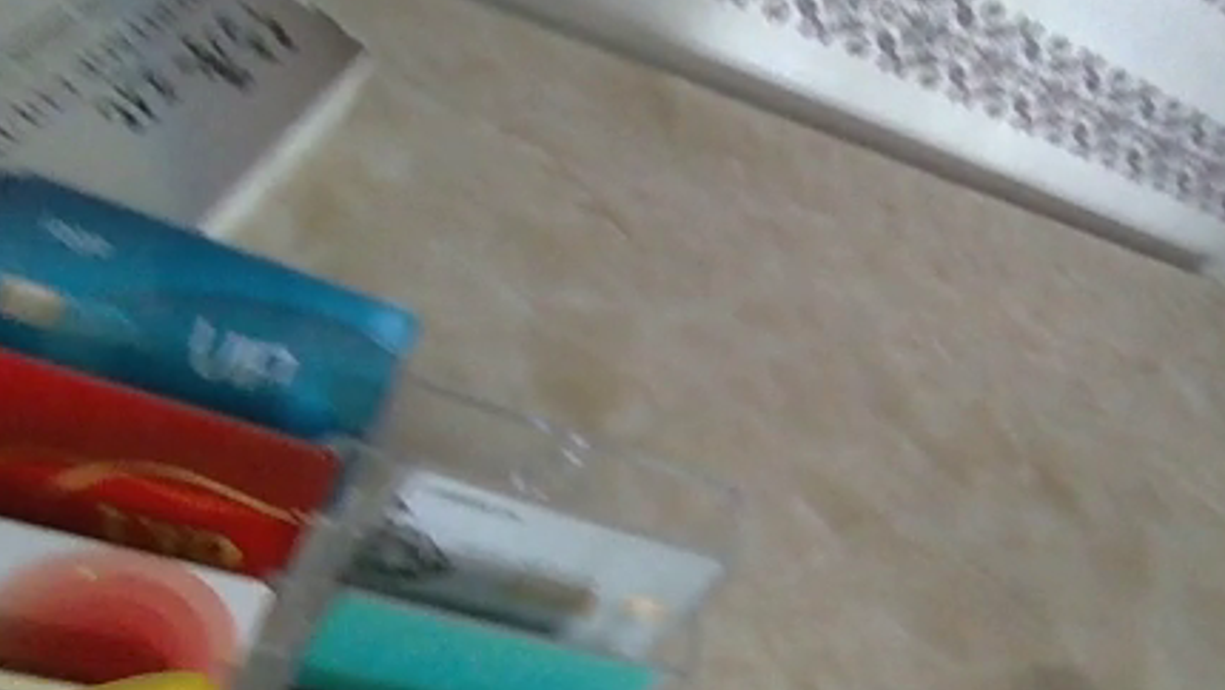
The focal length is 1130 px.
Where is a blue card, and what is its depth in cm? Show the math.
Location: (175, 306)
Endpoints: (149, 392), (203, 239)
Apparent size = √((203 - 149)² + (392 - 239)²) = 162 px
Actual size ≈ 3.6 cm
Distance = focal length × actual size / apparent size = 1130 × 3.6 / 162 = 25.1 cm
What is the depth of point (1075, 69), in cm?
70.4
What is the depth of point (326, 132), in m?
0.43
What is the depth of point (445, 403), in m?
0.40
